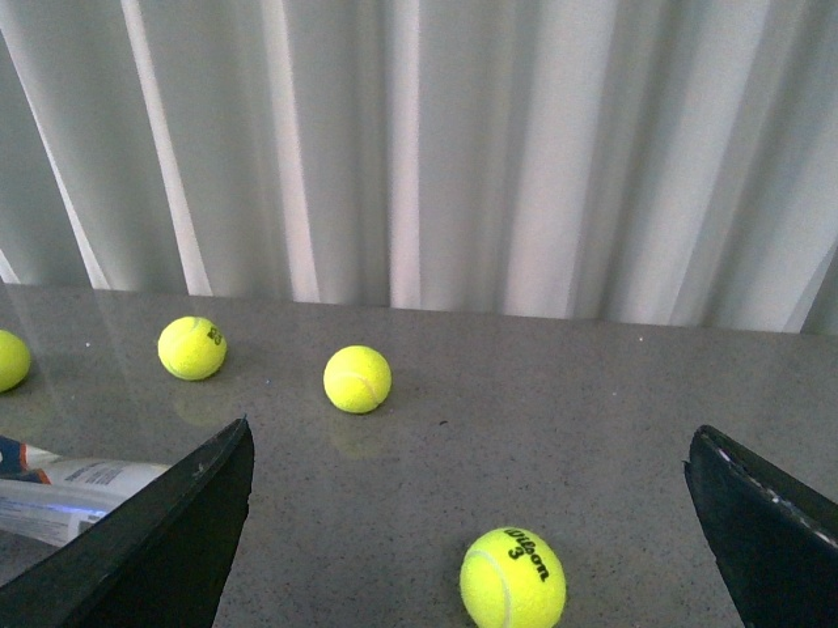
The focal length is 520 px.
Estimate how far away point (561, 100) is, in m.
0.580
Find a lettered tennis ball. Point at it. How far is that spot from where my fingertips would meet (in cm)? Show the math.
Where the fingertips would meet: at (460, 437), depth ~ 10.0 cm
Lettered tennis ball: at (513, 588), depth ~ 30.4 cm
Forward = object depth - fingertip depth = 30.4 - 10.0 = 20.4 cm
Right of the fingertips ~ 4.7 cm
Down from the fingertips ~ 13.5 cm
Total distance = sqrt(forward**2 + right**2 + down**2) = sqrt(20.4**2 + 4.7**2 + 13.5**2) = 24.9 cm
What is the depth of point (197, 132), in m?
0.625
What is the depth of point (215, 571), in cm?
8.5
